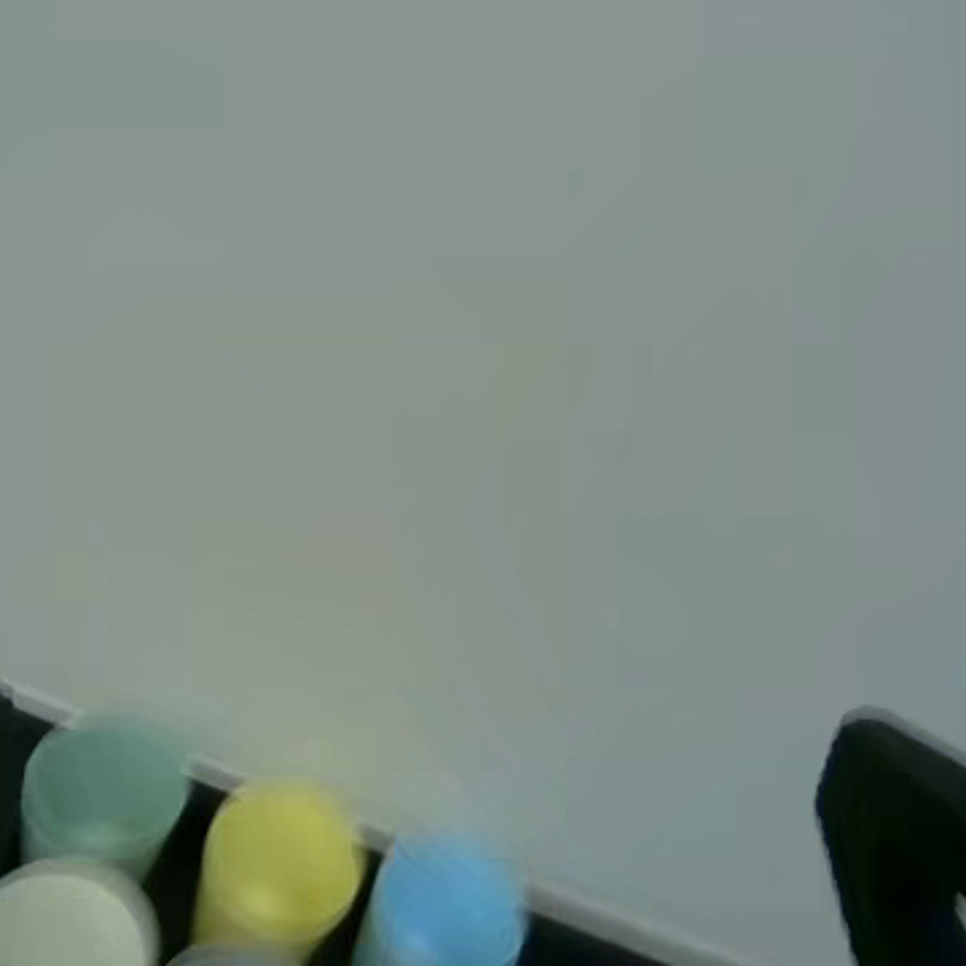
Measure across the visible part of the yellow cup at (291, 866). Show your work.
Real size ~ 8.3 cm
Edge pixels: (203, 857), (363, 874)
Size in the image = sqrt((363 - 203)**2 + (874 - 857)**2) = 161 px
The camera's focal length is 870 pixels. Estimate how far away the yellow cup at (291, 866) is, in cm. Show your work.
Distance = focal length * real size / size in the image = 870 * 8.3 / 161 = 44.9 cm
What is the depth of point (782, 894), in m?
0.45
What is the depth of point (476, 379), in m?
0.37
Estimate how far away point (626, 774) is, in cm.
42.6
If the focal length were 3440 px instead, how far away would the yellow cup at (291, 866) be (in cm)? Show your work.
Distance = focal length * real size / size in the image = 3440 * 8.3 / 161 = 177.3 cm
